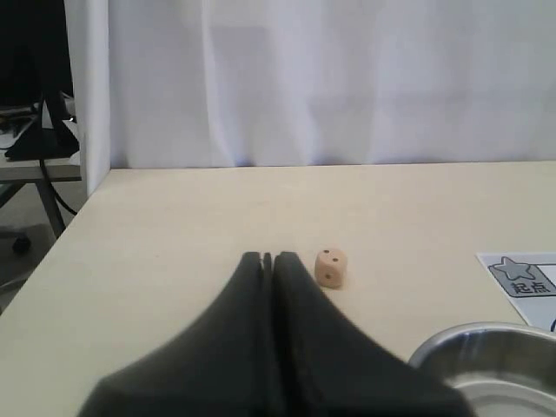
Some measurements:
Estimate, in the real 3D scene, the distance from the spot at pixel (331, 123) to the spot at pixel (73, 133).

44.5 centimeters

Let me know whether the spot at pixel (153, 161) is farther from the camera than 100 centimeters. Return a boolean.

False

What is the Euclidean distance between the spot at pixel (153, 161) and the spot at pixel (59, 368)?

38.7 centimeters

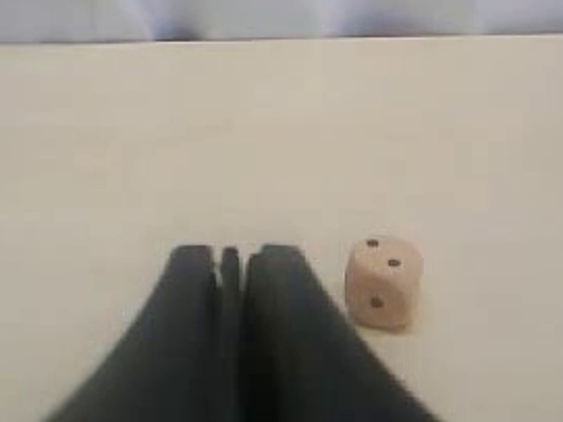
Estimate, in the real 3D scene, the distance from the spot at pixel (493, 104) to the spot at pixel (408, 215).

13.1 centimeters

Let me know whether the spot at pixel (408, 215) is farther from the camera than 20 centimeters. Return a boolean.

True

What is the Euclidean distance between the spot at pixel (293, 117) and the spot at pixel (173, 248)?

14.2 centimeters

